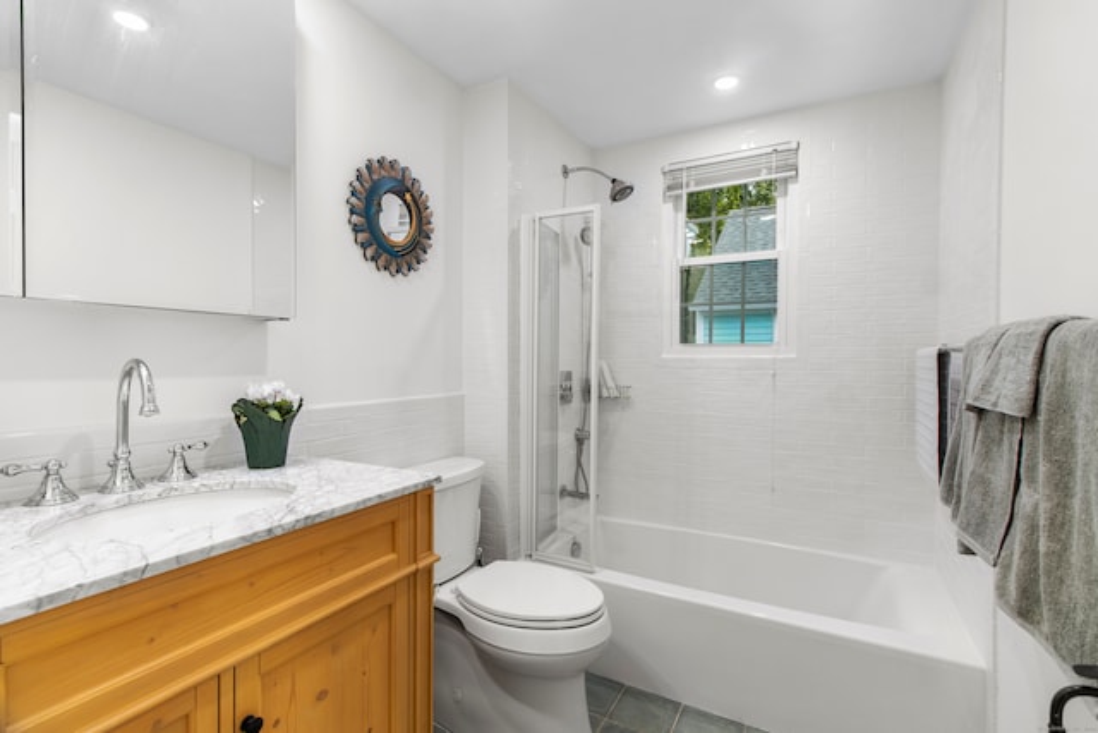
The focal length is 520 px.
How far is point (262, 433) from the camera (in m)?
1.396
